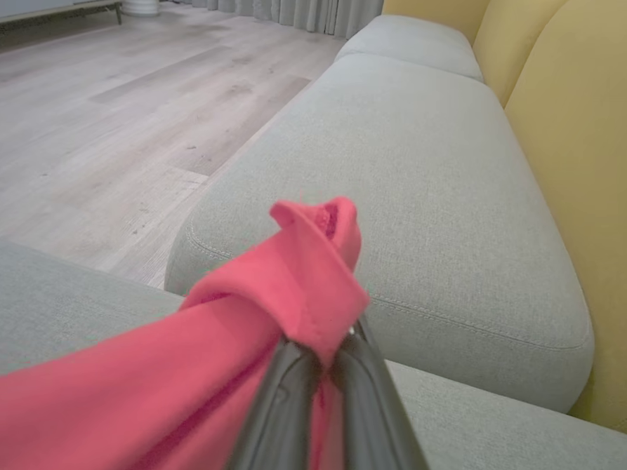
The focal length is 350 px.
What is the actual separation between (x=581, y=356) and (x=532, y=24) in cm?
120.7

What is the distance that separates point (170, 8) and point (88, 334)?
367.4 cm

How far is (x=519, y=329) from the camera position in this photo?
1.216 feet

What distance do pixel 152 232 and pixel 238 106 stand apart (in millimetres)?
912

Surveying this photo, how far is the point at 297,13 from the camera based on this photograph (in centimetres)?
313.1

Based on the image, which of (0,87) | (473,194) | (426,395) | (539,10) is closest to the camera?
(426,395)

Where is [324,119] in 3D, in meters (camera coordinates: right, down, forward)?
(0.022, -0.222, 0.684)

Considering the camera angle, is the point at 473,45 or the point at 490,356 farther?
the point at 473,45

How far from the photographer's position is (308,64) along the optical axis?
7.550 ft

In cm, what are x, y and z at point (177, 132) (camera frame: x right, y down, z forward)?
(-51.4, -38.4, 134.7)

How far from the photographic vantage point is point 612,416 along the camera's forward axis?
0.379 m

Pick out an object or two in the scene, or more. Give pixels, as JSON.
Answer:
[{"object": "red hem", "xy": [309, 277]}]

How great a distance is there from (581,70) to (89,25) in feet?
9.309

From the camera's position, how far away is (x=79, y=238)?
858mm

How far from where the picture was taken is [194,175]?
1.138 m

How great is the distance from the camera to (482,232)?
46.1 cm

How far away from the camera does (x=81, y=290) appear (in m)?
0.307

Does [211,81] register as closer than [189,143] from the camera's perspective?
No
